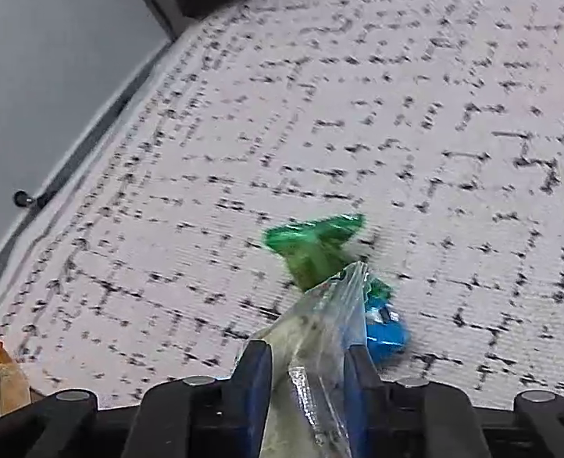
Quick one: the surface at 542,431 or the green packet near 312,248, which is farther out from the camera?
The green packet near 312,248
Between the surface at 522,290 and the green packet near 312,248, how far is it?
103 mm
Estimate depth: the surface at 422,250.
294 mm
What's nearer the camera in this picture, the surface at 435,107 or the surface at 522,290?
The surface at 522,290
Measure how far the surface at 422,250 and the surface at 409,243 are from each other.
10 mm
